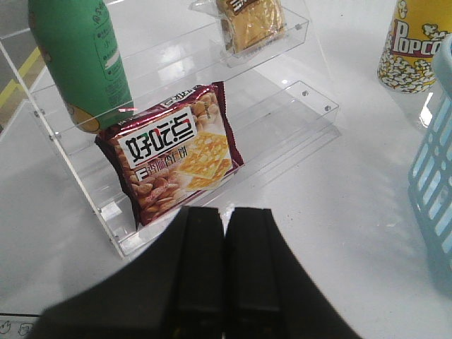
the popcorn cup near (x=412, y=43) / the dark brown biscuit wrapper near (x=174, y=152) distance - 378 mm.
the popcorn cup z-depth - 494 mm.
viewer distance to the dark brown biscuit wrapper - 362 mm.
